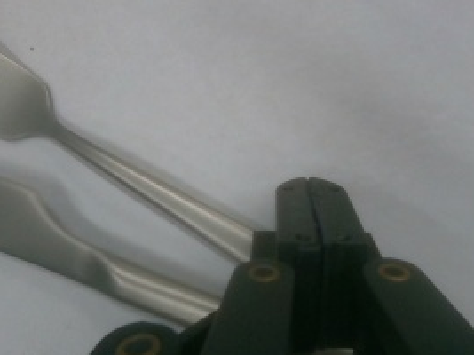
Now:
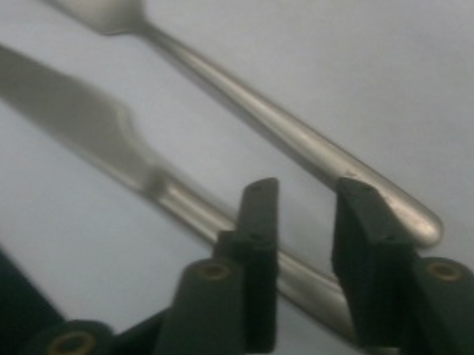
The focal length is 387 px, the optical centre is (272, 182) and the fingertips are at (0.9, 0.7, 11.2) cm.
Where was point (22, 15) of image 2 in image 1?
out of view
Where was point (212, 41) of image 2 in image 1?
[133, 136]
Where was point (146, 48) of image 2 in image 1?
[59, 152]
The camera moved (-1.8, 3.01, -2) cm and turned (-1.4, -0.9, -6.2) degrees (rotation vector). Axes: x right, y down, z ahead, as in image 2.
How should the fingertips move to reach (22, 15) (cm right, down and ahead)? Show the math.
Match in image 1: out of view, so can't triangulate
Depth ≈ 14.5 cm
Right of the camera ≈ -9.5 cm
Down from the camera ≈ -6.4 cm
From the fingertips = (right, down, depth) − fingertips = (-9.5, -6.4, 14.5) − (0.9, 0.7, 11.2) = (-10.4, -7.1, 3.3) cm
Is that point where the fingertips would close? no
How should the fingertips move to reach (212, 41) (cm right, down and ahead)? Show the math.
Match in image 1: (133, 136)
Lens distortion: small
With the camera's turn undone = (133, 136) rotated by (1.4, 0.9, 6.2) degrees = (146, 112)
Shift in y = 112 − 41 = 71 px
Pixels from centre = 112 − 182 = -70 px
Depth = (focal length × move down − pixels from centre × move ahead) / shift = (387 × 3.01 − (-70) × (-2)) / 71 = (1164.87 − 140) / 71 = 1024.87 / 71 = 14.4 cm
Right of the camera = (x − centre x) × depth / focal length = (212 − 272) × 14.4 / 387 = -2.2 cm
Down from the camera = (y − centre y) × depth / focal length = (41 − 182) × 14.4 / 387 = -5.2 cm
From the fingertips = (right, down, depth) − fingertips = (-2.2, -5.2, 14.4) − (0.9, 0.7, 11.2) = (-3.1, -5.9, 3.2) cm
Is that point where the fingertips would close? no
